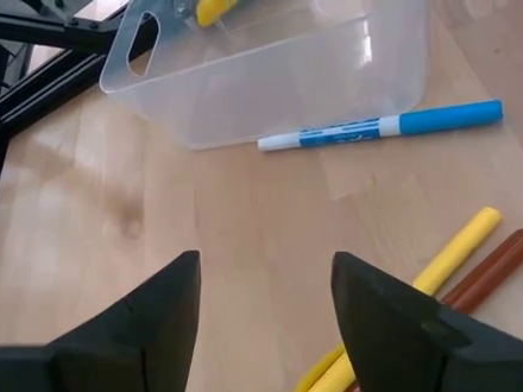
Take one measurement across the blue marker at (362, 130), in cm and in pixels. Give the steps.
Actual size: about 13.6 cm
Endpoints: (258, 146), (501, 110)
Size in the image = sqrt((501 - 258)^2 + (146 - 110)^2) = 246 px
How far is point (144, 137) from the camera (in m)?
0.34
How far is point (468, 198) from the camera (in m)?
0.19
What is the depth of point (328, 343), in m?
0.19
